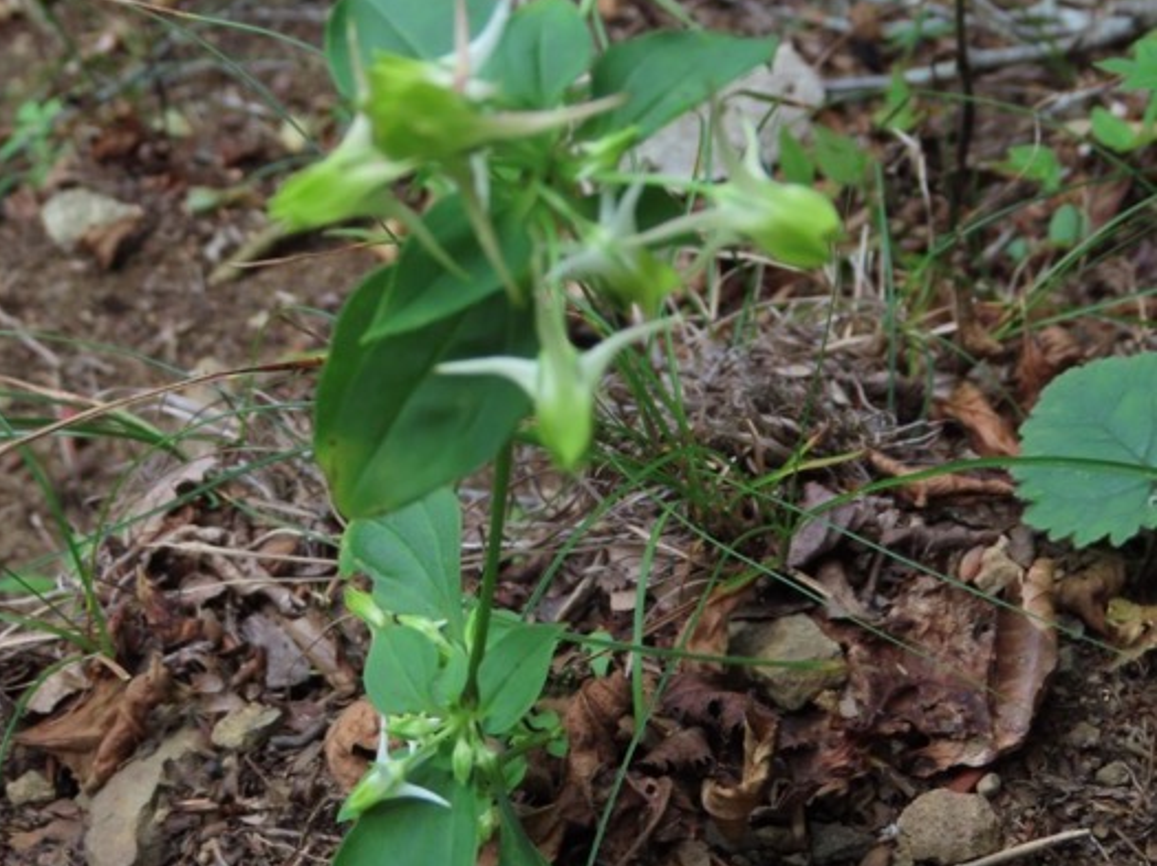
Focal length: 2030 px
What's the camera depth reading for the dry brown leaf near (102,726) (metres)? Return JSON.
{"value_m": 0.393}
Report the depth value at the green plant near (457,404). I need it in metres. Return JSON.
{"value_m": 0.263}
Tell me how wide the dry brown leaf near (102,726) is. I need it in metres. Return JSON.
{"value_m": 0.014}
